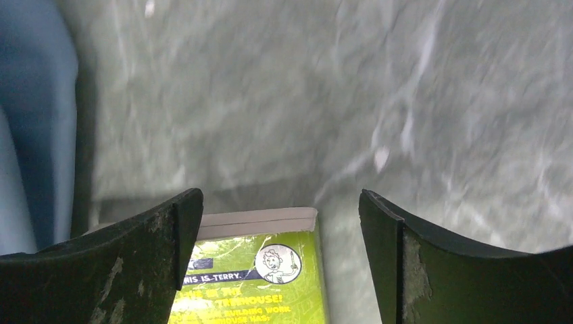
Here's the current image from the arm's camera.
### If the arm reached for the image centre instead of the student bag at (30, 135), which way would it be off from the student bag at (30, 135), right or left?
right

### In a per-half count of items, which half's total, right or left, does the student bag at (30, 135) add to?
left

